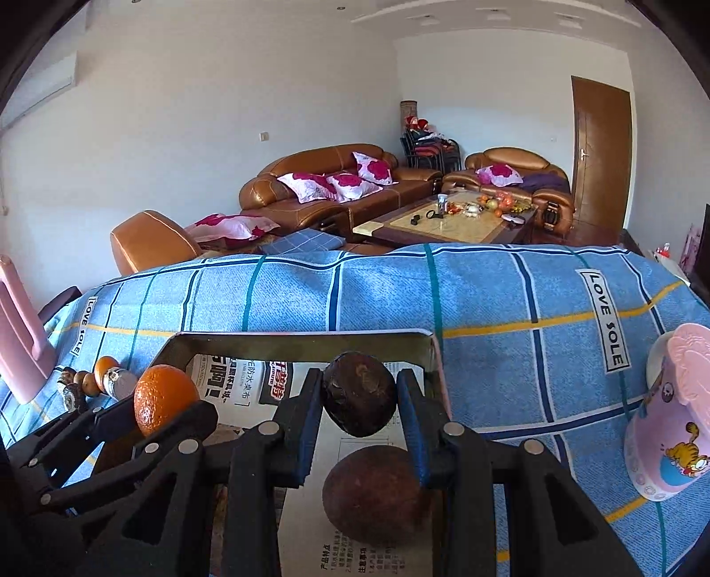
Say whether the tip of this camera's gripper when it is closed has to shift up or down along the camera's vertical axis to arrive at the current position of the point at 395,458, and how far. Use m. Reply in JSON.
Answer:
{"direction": "down", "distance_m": 0.029}

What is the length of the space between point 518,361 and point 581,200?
405.9 centimetres

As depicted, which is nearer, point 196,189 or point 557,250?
point 557,250

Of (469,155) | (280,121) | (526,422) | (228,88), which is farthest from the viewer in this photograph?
(469,155)

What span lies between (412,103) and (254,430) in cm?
459.3

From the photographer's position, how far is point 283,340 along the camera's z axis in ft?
0.59

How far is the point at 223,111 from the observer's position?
174.2 cm

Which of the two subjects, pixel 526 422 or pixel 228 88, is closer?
pixel 526 422

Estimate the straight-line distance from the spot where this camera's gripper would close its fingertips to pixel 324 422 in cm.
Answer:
6.0

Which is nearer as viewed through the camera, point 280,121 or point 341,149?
point 280,121

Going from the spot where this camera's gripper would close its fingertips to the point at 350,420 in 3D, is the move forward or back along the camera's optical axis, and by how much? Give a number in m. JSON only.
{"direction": "back", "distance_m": 0.022}

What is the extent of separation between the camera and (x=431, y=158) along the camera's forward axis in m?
3.13

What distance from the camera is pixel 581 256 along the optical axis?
198 mm

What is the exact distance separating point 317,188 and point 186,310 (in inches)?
78.80

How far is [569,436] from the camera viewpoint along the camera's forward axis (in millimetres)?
125

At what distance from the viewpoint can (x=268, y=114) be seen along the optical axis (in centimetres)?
207.7

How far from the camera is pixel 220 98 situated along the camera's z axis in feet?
5.45

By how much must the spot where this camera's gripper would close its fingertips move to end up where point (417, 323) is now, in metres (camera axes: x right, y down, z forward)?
(0.043, -0.023, 0.071)

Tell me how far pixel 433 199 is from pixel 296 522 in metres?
1.98

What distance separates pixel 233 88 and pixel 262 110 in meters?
0.39

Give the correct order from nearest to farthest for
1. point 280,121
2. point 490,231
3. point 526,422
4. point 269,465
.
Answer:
point 269,465
point 526,422
point 490,231
point 280,121

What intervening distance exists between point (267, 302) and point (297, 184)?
6.800ft

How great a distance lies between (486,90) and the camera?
2575 millimetres

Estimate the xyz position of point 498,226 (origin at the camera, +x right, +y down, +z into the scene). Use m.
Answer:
(0.773, -0.439, 1.319)

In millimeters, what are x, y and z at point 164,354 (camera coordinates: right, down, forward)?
(-151, 38, 172)

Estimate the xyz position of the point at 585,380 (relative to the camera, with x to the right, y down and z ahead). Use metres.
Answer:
(0.171, 0.056, 0.147)

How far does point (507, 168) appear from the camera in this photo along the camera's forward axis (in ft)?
8.32
